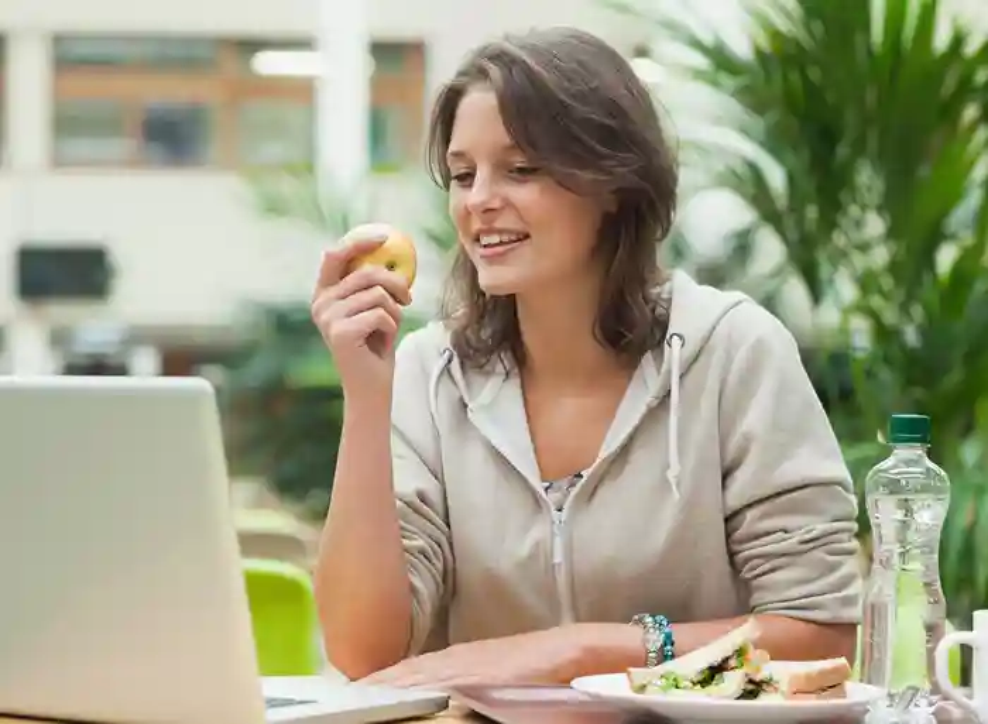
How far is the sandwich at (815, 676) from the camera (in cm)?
203.7
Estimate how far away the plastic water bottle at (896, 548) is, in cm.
211.4
